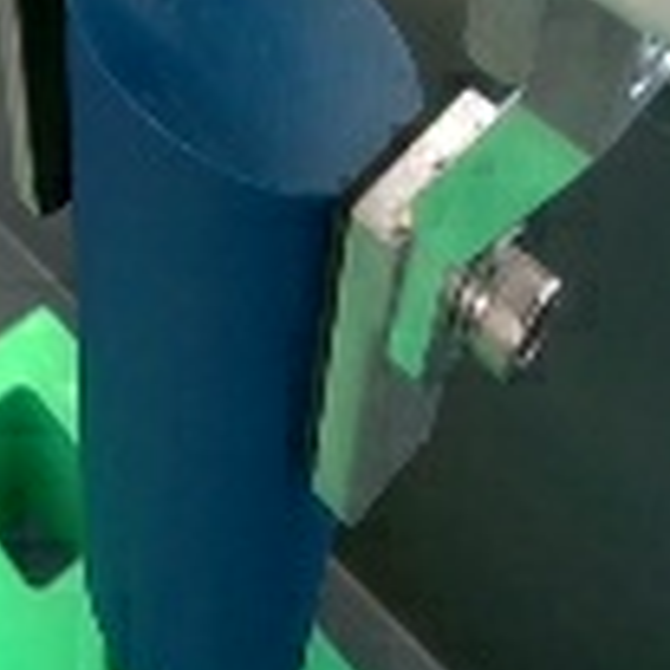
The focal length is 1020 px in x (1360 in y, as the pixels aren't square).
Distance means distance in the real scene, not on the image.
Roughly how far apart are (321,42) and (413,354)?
0.122 feet

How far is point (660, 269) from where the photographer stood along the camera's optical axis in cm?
27.7

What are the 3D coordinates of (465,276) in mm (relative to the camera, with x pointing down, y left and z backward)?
(-5, -14, -120)

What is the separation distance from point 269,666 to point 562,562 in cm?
15.0

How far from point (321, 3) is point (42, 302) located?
0.899 feet

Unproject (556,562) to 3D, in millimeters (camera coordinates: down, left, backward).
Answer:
(51, -64, -309)

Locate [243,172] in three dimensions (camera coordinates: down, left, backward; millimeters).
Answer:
(-14, 11, -123)

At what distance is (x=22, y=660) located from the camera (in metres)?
0.256

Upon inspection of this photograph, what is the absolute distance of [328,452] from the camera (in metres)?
0.143

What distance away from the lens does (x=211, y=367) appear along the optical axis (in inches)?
5.49

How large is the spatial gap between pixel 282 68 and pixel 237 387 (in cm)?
3.2

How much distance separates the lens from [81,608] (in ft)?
0.881

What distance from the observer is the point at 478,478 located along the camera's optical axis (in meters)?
0.318

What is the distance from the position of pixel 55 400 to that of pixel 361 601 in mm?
116

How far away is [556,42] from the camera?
104 millimetres

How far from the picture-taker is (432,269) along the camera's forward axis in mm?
120

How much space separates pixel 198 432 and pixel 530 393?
174mm

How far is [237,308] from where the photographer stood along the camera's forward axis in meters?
0.134
